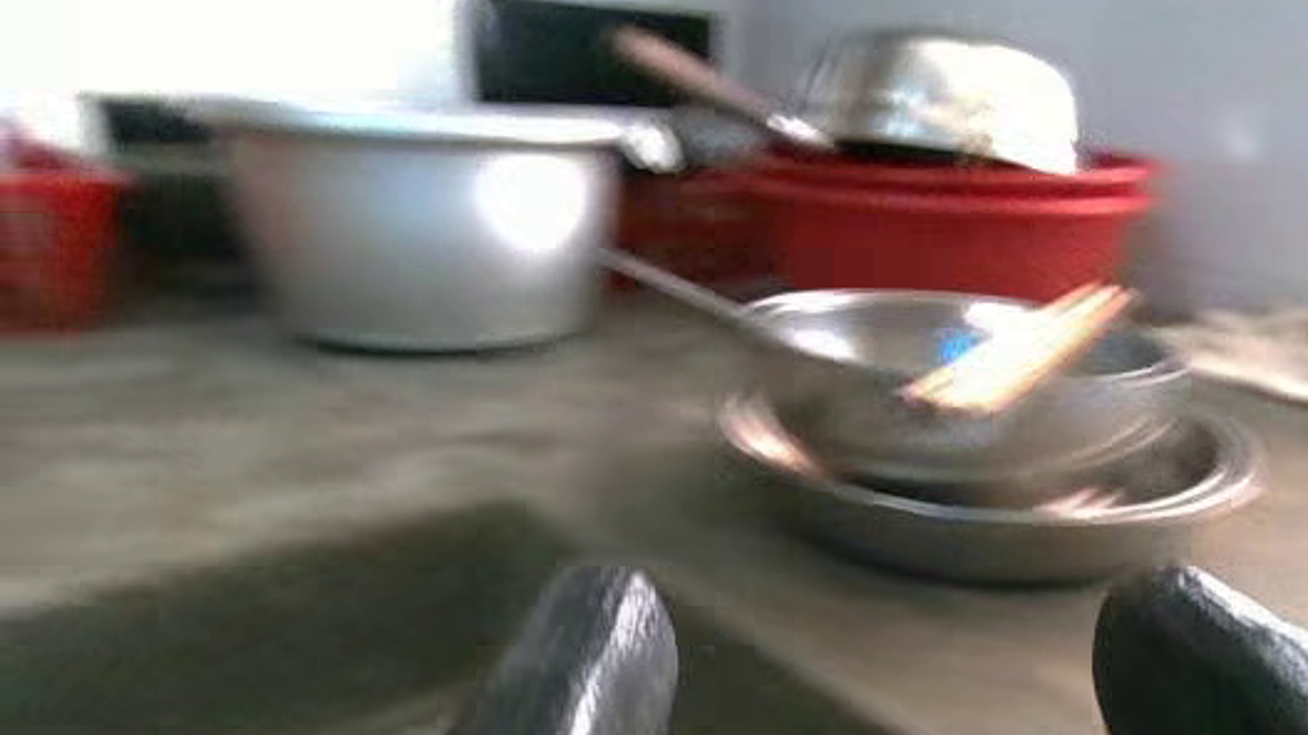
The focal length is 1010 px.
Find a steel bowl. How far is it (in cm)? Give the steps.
Pixel: (924, 90)
Opposite edges: (804, 79), (1076, 110)
Size in pixels = √((1076 - 804)² + (110 - 79)²) = 274 px
True size ≈ 17.3 cm
Depth = focal length · true size / size in pixels = 1010 · 17.3 / 274 = 63.8 cm
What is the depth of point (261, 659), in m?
0.33
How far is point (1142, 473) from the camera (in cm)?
38.3
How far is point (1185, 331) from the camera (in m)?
0.66
